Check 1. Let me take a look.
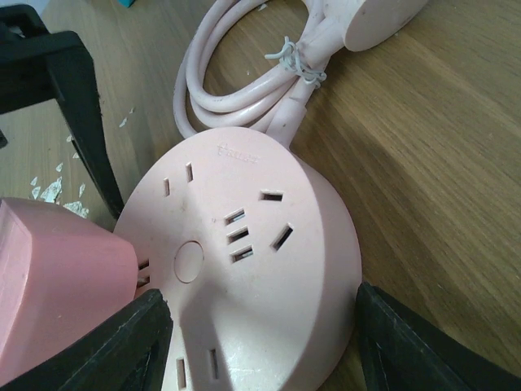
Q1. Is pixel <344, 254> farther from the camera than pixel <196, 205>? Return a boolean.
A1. false

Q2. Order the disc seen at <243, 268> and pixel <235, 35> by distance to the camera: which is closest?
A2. disc seen at <243, 268>

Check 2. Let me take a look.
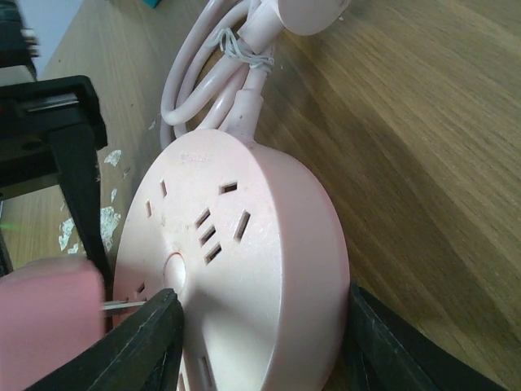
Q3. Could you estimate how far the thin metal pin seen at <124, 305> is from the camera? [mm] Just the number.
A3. 114

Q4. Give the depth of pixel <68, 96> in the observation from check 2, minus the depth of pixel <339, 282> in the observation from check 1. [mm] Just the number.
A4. 74

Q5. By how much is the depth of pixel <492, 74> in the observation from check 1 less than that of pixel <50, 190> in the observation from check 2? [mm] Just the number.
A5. 230

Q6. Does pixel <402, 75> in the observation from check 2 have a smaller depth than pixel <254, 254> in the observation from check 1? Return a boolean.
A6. false

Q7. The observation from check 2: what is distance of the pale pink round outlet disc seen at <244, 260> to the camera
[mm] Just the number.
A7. 84

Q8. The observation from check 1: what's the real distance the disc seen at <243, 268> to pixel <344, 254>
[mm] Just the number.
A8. 29

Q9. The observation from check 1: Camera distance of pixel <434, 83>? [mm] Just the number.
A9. 108

